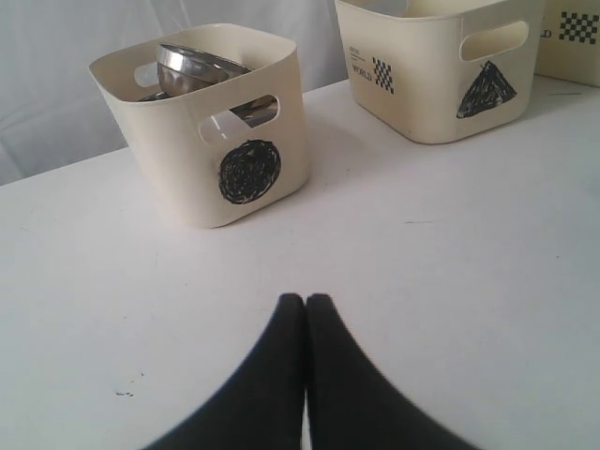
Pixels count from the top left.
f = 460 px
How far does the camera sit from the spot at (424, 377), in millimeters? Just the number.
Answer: 287
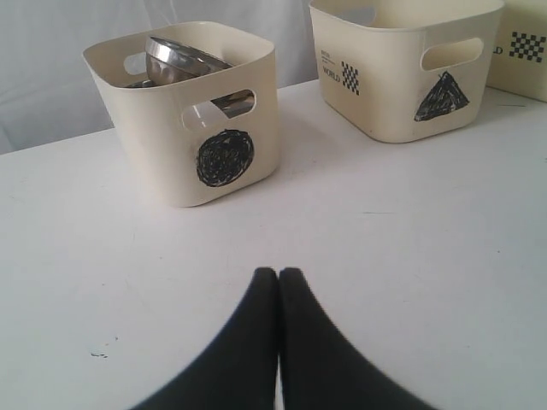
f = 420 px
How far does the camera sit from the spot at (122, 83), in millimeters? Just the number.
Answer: 548
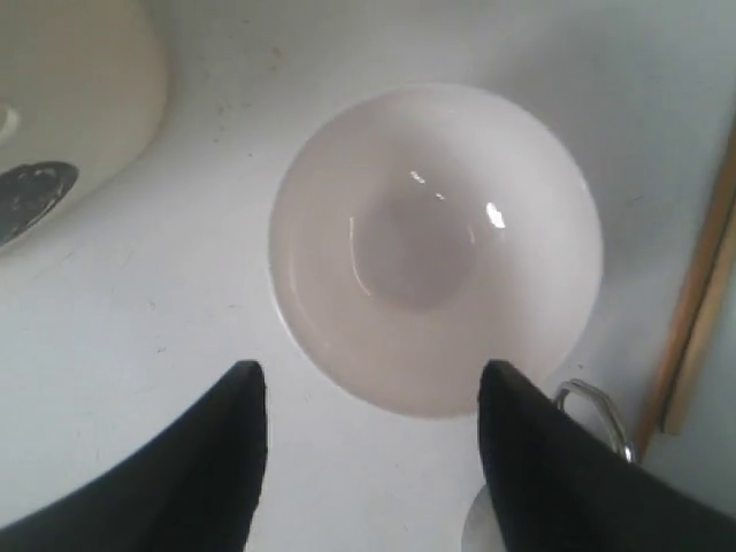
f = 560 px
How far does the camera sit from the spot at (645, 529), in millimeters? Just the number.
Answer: 63
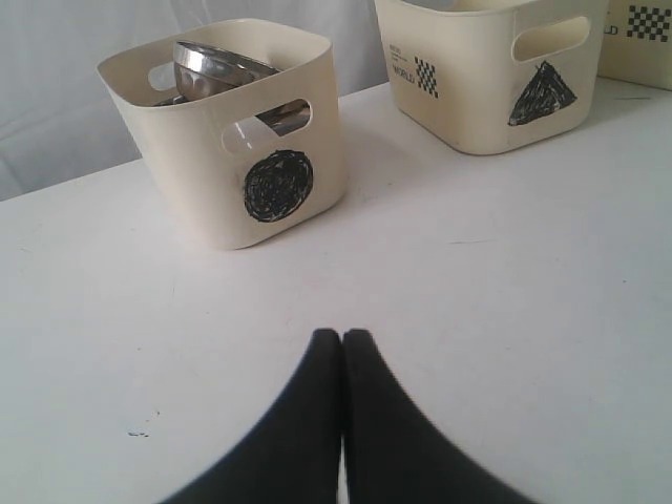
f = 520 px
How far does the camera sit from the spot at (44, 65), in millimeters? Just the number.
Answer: 650
